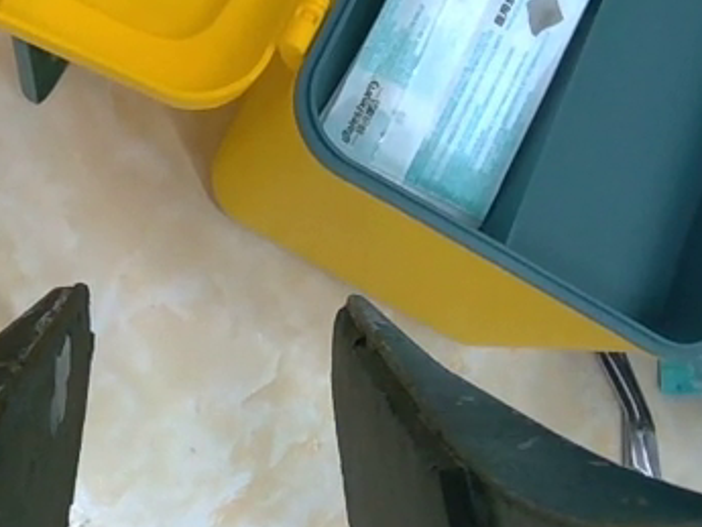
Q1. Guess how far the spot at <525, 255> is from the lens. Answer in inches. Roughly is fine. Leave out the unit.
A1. 12

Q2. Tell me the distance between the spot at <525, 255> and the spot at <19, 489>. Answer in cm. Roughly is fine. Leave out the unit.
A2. 22

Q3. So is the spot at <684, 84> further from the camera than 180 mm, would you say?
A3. yes

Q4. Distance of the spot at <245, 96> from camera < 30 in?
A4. yes

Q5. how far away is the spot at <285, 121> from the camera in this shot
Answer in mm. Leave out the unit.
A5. 255

